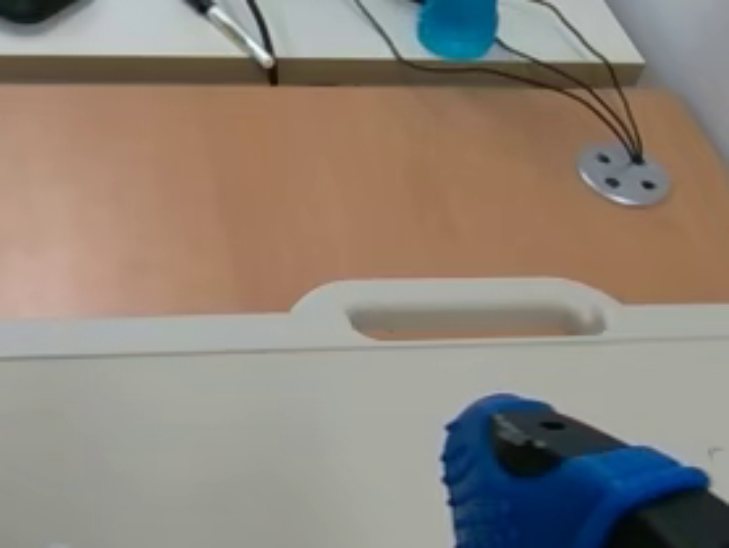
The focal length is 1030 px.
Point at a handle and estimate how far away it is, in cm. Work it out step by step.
Position in the image: (368, 308)
Opposite edges: (294, 309), (620, 305)
Apparent span = sqrt((620 - 294)^2 + (309 - 305)^2) = 326 px
True span ≈ 13.0 cm
Depth = focal length * true span / apparent span = 1030 * 13.0 / 326 = 41.1 cm
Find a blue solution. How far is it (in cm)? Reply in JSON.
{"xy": [462, 9], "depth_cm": 85.0}
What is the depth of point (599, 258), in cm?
74.6
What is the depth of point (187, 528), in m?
0.32
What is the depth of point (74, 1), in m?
0.85
